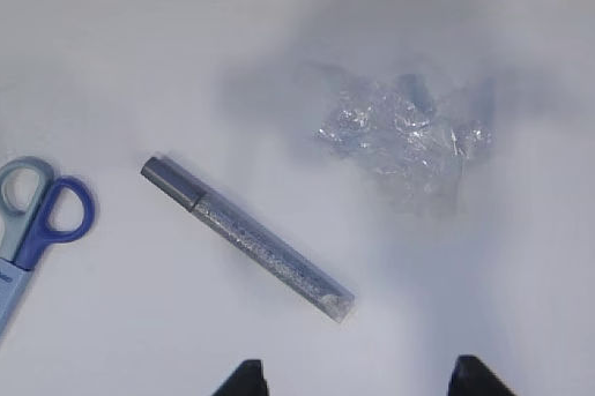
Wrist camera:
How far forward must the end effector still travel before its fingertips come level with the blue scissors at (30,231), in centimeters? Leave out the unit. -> 18.7
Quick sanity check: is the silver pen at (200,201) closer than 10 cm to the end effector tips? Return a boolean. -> false
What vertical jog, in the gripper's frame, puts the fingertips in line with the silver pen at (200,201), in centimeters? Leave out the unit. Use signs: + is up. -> -2.3
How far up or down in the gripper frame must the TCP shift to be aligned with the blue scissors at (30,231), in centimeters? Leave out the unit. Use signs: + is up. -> -4.1
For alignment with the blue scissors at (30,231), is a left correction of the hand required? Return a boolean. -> true
